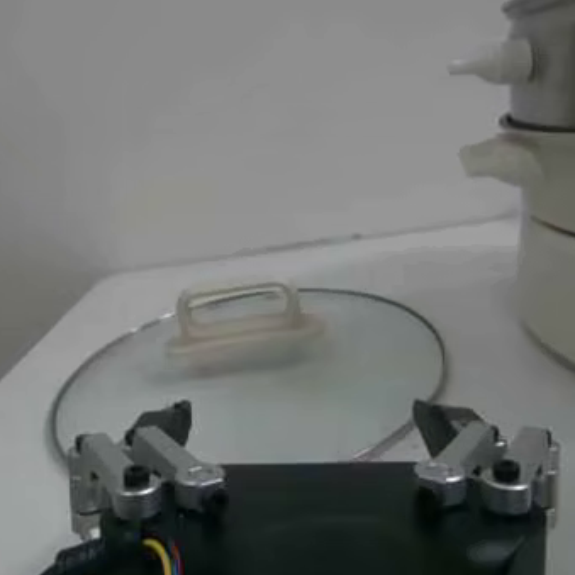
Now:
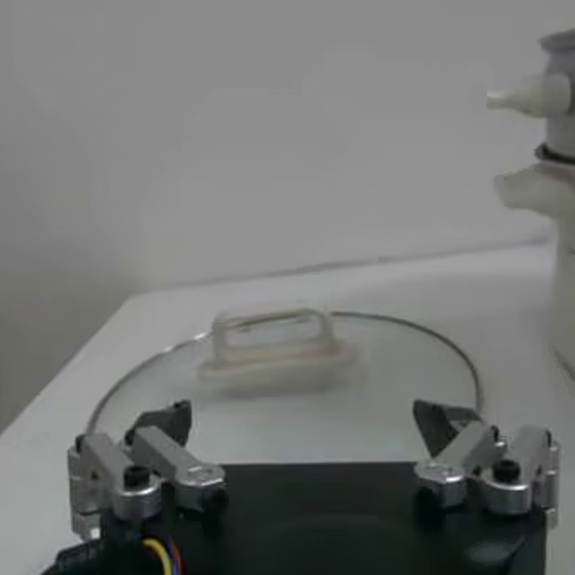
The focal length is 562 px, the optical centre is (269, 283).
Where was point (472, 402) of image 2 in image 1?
[438, 373]
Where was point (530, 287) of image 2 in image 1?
[497, 260]
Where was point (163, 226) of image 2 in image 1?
[130, 205]
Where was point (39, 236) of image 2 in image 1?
[2, 217]
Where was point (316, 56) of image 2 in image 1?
[283, 29]
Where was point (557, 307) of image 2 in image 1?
[521, 277]
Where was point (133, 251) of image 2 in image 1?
[99, 231]
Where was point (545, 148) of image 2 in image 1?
[509, 117]
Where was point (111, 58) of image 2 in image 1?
[71, 30]
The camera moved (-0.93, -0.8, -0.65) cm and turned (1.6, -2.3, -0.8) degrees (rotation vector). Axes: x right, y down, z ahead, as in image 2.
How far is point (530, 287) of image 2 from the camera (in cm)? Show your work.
In image 1: (497, 260)
Lens distortion: small
Corrected for the turn = (497, 260) rotated by (-1.6, 2.3, 0.8) degrees = (524, 279)
Shift in y = 279 - 287 = -8 px, too small to triangulate
Depth by eye: about 54.7 cm
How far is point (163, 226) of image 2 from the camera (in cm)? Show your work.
In image 1: (130, 205)
Lens distortion: small
Corrected for the turn = (130, 205) rotated by (-1.6, 2.3, 0.8) degrees = (155, 220)
Shift in x = 155 - 163 = -8 px, too small to triangulate
Depth by eye: about 71.2 cm
